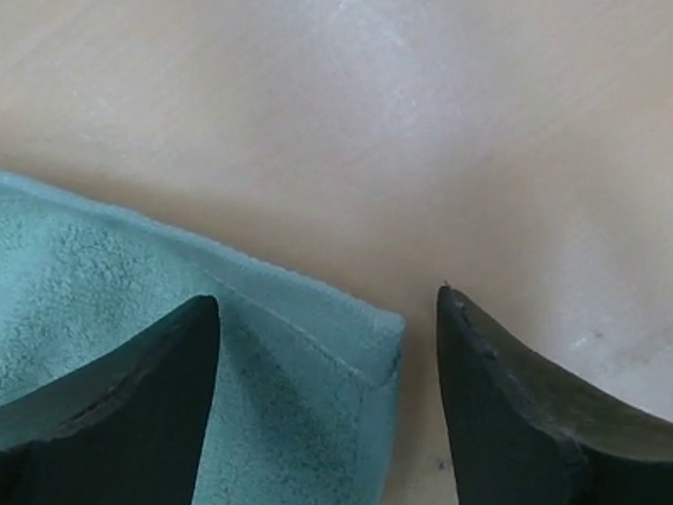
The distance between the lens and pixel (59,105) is 16.1 centimetres.
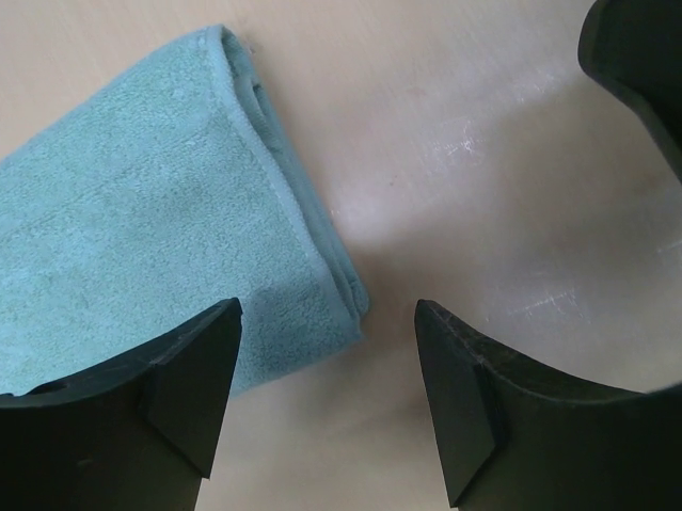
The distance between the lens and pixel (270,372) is 16.4 centimetres.
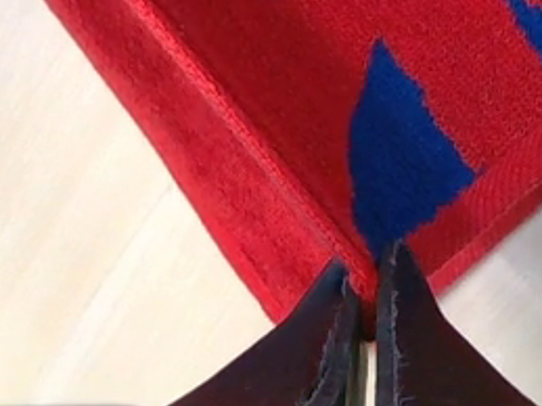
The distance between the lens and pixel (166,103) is 22.8 centimetres.
